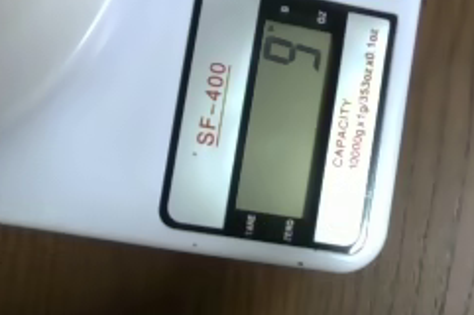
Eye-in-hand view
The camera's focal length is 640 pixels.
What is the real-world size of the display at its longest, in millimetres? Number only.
52
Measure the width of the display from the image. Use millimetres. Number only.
19
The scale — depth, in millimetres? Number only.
158
